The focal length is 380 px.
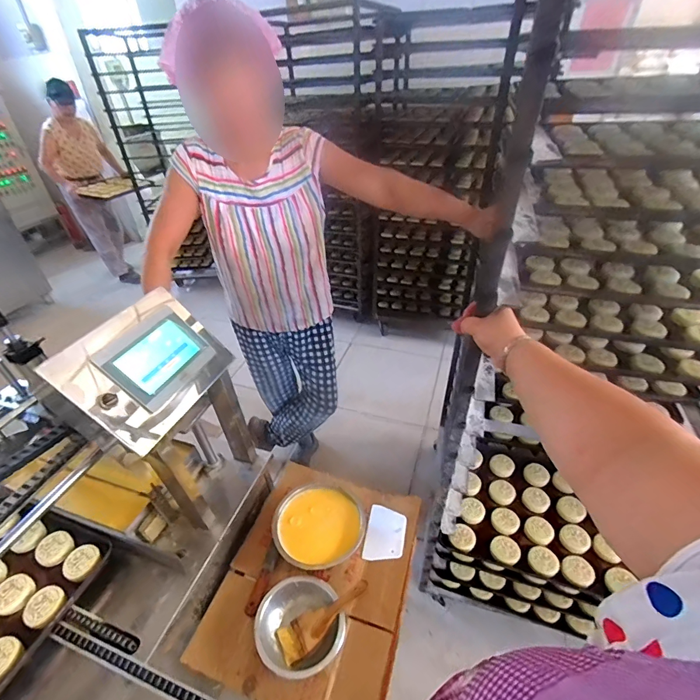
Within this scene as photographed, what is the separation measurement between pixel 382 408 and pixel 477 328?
80.25 inches

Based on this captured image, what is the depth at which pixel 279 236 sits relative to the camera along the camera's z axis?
1063mm

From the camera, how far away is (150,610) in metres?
0.809

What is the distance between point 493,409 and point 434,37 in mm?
2019

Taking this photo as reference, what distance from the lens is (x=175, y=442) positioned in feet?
3.204

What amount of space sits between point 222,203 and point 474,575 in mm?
1278

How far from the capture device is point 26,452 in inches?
27.42

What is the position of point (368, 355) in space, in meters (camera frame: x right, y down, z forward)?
(0.123, 0.046, 2.643)

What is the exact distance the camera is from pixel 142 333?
2.453 ft

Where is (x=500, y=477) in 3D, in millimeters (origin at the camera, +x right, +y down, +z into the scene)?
(470, 405, 1199)

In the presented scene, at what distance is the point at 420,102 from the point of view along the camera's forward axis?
2.370 meters

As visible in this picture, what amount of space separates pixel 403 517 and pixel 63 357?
85.1 cm

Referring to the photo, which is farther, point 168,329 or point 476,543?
point 476,543

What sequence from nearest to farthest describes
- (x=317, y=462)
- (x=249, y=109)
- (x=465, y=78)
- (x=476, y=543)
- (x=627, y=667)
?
(x=627, y=667), (x=249, y=109), (x=476, y=543), (x=317, y=462), (x=465, y=78)

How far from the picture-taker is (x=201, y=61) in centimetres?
82.4

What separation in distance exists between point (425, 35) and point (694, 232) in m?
1.860

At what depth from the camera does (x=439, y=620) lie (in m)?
1.262

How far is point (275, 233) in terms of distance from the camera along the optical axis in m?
1.057

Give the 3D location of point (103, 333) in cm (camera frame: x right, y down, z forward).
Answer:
(-45.9, -2.9, 69.2)

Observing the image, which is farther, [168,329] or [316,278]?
[316,278]

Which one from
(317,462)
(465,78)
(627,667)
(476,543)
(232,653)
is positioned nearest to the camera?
(627,667)

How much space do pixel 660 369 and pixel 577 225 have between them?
44.1cm

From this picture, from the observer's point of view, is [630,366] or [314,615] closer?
[314,615]
